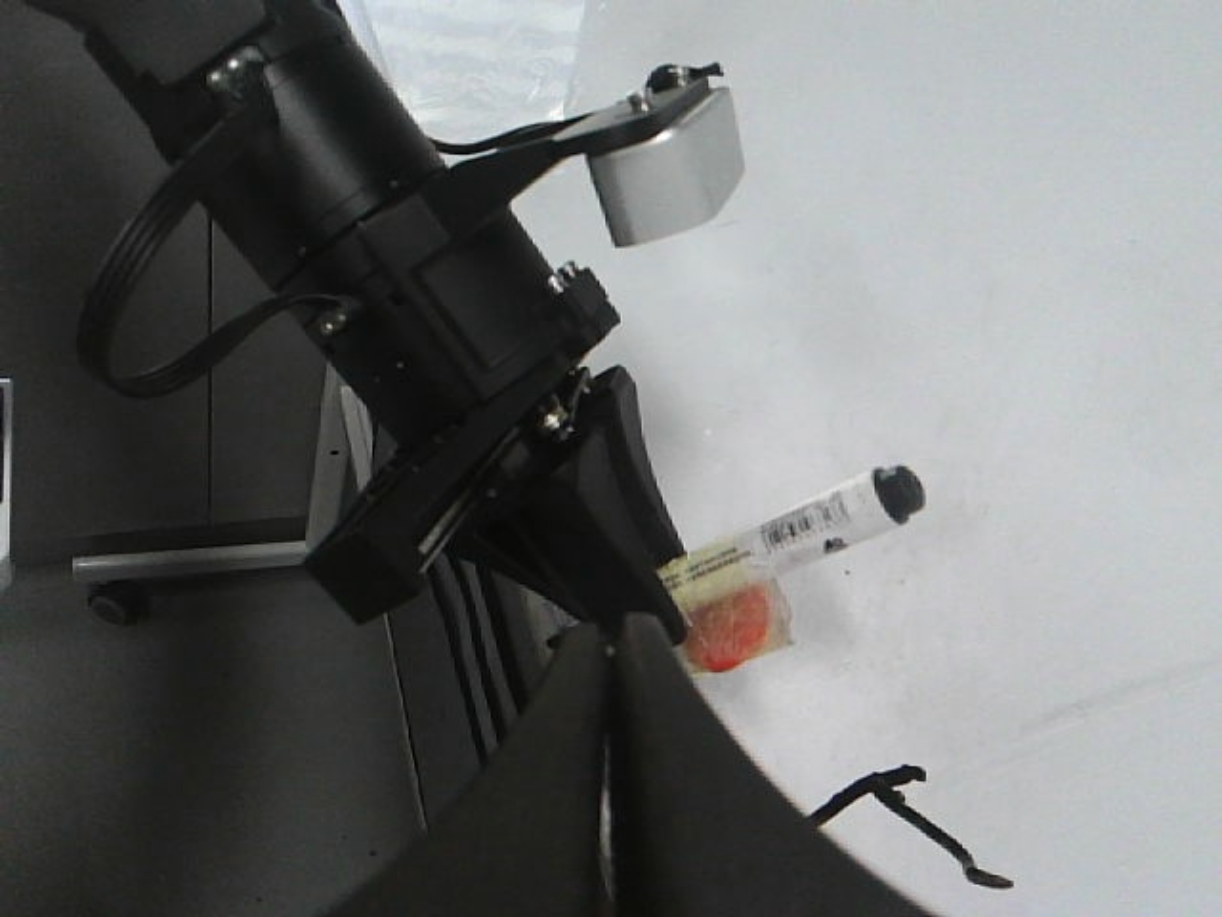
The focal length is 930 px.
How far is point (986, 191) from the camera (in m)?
0.356
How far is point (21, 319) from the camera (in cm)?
105.9
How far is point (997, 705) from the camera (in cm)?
27.3
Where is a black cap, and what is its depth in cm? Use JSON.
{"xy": [902, 495], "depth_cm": 23.8}
